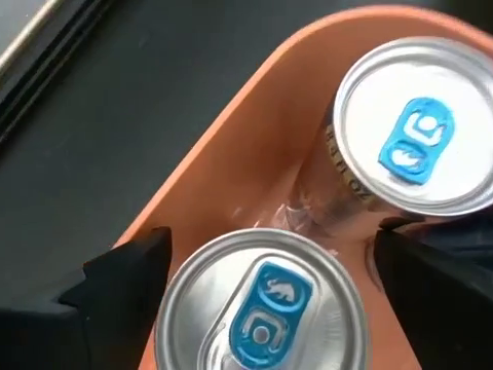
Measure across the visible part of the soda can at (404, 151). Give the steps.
Actual size ≈ 4.5 cm
Edge pixels: (381, 46), (420, 220)
Size in pixels = sqrt((420 - 381)^2 + (220 - 46)^2) = 178 px
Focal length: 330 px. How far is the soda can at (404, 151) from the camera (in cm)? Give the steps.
Depth = focal length * actual size / size in pixels = 330 * 4.5 / 178 = 8.3 cm
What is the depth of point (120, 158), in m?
0.230
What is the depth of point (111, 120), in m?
0.237
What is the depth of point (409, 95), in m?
0.082
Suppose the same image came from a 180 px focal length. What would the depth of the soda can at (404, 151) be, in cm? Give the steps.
Depth = focal length * actual size / size in pixels = 180 * 4.5 / 178 = 4.6 cm
